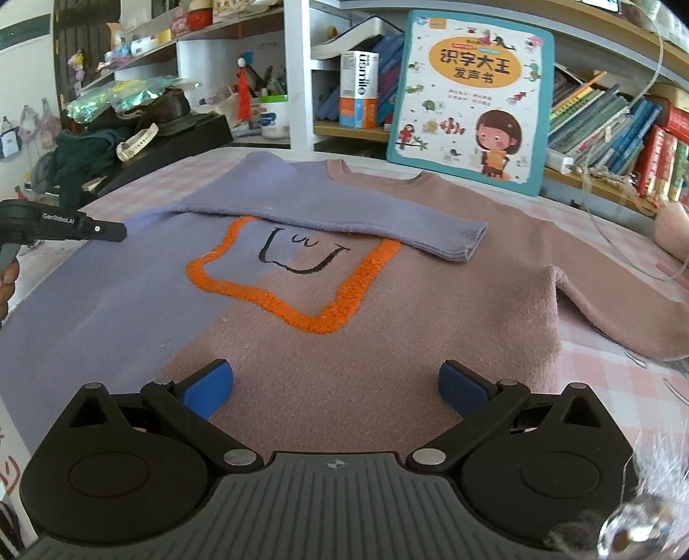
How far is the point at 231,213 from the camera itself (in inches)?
10.81

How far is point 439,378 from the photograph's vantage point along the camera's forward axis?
0.408 ft

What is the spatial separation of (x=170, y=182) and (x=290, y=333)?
40.7cm

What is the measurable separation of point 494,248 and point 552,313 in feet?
0.272

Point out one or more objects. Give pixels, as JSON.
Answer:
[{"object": "pink sleeve", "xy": [612, 302]}]

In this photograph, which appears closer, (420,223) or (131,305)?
(131,305)

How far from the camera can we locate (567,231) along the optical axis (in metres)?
0.304

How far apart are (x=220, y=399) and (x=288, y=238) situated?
14.5cm

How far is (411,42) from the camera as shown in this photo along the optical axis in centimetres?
39.5

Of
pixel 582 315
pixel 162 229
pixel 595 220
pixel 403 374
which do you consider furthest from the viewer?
pixel 595 220

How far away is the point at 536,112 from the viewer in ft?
1.142

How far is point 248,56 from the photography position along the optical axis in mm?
773

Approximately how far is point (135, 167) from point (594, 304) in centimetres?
67.0

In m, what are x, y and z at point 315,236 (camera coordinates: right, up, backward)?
(-0.014, 0.037, -0.233)

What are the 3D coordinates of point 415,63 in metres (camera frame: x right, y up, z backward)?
(0.128, 0.355, -0.405)

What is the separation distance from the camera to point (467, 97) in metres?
0.389

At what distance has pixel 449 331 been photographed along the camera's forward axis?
0.156 m

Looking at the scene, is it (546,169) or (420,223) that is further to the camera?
(546,169)
